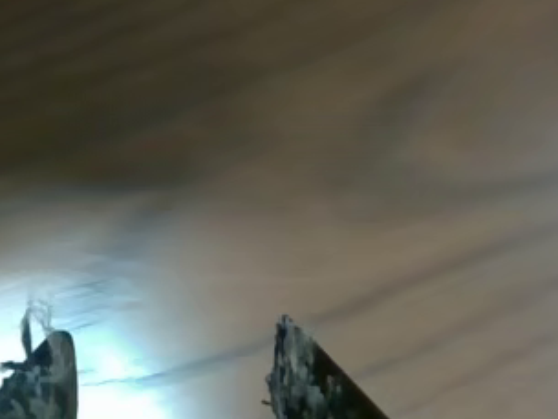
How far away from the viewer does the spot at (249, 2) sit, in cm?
about 14.5 cm

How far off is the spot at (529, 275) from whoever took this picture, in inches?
about 7.6 in

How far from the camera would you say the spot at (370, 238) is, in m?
about 0.170 m

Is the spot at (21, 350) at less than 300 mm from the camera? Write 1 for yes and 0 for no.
1

